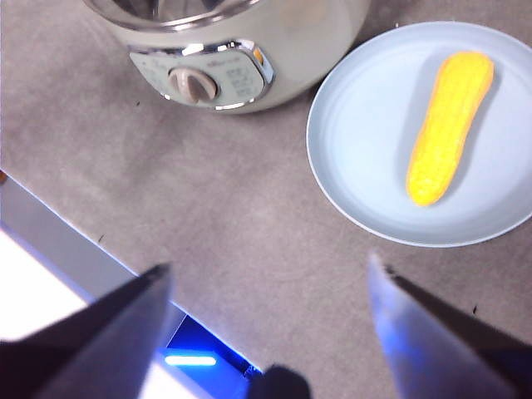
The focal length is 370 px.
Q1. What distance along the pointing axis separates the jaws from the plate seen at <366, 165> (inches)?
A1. I'd say 8.0in.

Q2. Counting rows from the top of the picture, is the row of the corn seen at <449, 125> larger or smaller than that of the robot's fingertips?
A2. The row number is smaller for the corn seen at <449, 125>.

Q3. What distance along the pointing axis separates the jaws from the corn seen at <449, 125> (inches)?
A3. I'd say 6.8in.

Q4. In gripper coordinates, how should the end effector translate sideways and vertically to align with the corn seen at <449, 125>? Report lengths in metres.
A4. You'd move 0.135m to the right and 0.021m up.

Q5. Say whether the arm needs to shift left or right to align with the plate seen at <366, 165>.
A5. From what I can see, right.

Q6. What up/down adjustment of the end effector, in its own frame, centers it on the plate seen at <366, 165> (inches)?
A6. Shift 0.8in down.

